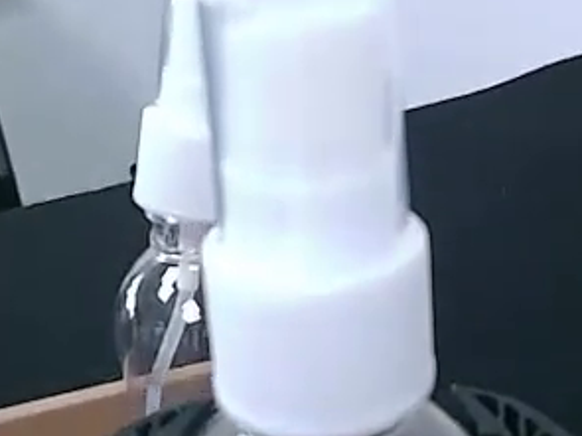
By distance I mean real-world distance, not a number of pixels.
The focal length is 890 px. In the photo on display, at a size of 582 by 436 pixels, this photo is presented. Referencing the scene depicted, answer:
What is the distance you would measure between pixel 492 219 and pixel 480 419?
0.271m

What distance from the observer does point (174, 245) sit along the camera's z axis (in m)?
0.170

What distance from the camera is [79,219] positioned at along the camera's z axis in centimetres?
40.0

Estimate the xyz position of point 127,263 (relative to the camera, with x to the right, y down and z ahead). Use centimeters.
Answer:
(-6.5, 1.8, 36.8)

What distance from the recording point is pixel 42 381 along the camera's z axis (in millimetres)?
309

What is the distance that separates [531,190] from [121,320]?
259 mm

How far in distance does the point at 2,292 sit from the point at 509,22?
1.335 feet

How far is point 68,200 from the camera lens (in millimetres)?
415

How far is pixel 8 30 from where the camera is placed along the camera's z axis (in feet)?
5.452

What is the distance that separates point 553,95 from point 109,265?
25.4cm

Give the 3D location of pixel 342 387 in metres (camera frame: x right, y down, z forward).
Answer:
(0.006, 0.018, 0.096)

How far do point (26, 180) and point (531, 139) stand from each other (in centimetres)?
147.8

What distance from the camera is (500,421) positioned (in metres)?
0.111

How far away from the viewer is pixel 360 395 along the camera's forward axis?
97 millimetres

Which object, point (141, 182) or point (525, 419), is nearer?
point (525, 419)

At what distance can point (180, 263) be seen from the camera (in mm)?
171

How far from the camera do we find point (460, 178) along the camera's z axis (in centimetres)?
40.8

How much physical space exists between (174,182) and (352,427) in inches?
2.97

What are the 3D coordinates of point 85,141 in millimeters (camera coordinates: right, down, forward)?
(-363, -136, 1655)
